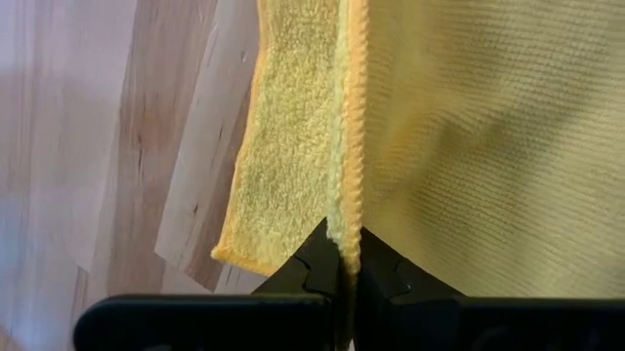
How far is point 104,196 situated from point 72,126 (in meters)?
0.044

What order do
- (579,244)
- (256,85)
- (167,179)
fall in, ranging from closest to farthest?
(579,244) < (256,85) < (167,179)

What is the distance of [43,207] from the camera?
0.207 meters

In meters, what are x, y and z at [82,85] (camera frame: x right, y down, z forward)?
(-0.128, -0.051, 0.172)

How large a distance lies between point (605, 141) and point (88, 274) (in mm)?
272

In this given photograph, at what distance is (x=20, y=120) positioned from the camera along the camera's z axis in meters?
0.196

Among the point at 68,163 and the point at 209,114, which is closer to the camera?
the point at 209,114

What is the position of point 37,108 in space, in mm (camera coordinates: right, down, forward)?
(-167, -42, 188)

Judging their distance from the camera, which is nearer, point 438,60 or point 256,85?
point 438,60

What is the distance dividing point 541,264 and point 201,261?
0.495 feet

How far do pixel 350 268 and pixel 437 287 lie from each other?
0.073ft

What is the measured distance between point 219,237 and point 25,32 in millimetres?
162

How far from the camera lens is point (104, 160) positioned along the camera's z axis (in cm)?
17.8

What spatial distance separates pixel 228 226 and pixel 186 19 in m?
0.096

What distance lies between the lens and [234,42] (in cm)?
13.6

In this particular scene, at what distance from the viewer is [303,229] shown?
0.129 meters

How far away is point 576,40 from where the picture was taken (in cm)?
9.1

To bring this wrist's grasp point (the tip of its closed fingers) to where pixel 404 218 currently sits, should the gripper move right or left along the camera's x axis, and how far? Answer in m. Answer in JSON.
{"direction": "right", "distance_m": 0.023}

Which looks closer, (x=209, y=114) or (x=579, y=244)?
(x=579, y=244)

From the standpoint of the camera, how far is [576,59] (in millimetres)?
91

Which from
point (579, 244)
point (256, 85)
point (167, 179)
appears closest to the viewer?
point (579, 244)

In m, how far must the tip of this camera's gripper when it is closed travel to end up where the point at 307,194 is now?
0.025

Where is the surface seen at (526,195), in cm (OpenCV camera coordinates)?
(6.9, 0.6, 10.3)

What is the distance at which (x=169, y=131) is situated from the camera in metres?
0.158

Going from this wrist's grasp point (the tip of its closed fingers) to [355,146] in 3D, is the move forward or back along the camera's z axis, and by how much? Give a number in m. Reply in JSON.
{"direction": "back", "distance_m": 0.025}

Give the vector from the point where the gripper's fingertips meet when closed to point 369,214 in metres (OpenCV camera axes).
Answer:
(0.009, -0.006, 0.003)

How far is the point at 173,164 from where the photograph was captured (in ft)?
0.529
